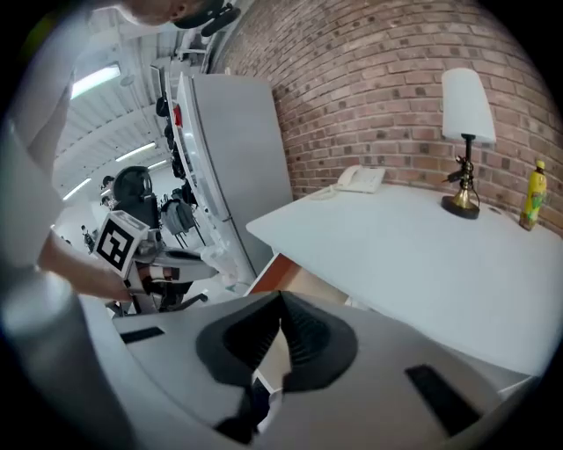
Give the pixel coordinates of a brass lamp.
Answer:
(464,132)

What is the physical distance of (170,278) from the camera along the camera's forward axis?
5.88 inches

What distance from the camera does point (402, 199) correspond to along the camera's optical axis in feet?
1.173

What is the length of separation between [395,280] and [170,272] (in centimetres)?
32.2

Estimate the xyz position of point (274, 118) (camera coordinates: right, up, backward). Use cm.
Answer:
(-6.6, 70.9, -72.6)

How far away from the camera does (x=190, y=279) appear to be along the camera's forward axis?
168mm

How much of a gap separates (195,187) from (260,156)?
0.646m

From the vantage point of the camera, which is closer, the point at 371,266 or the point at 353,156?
the point at 371,266

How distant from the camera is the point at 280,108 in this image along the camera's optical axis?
2.471 ft

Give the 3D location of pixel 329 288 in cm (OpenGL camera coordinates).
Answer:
(15.2, -21.0, -40.8)

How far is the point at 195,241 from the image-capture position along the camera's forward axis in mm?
2161

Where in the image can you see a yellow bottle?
[533, 195]

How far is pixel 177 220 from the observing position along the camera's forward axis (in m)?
1.421

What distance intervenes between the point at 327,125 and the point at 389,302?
815 millimetres

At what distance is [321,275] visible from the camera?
19.5 cm

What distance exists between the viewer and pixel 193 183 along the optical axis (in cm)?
94.9

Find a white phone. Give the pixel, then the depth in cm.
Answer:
[358, 178], 50.3 cm

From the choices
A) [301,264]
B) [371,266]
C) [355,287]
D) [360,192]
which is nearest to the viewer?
[355,287]

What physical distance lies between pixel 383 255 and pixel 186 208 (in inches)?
78.69
